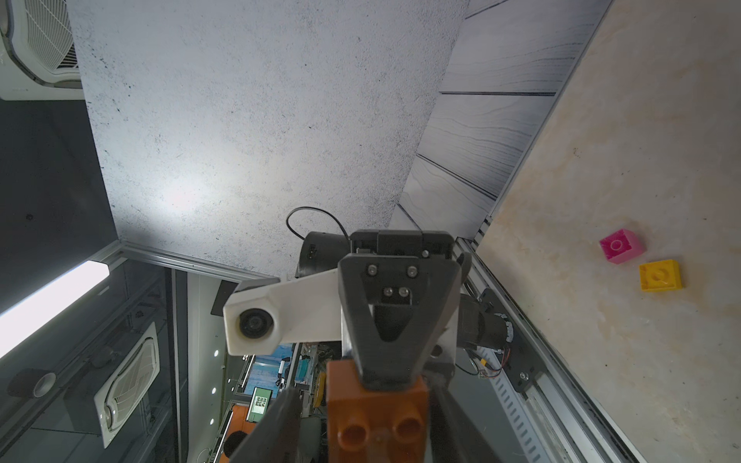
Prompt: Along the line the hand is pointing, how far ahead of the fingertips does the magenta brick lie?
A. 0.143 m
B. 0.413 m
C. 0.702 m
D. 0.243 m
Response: D. 0.243 m

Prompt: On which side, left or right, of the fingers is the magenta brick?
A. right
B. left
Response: A. right

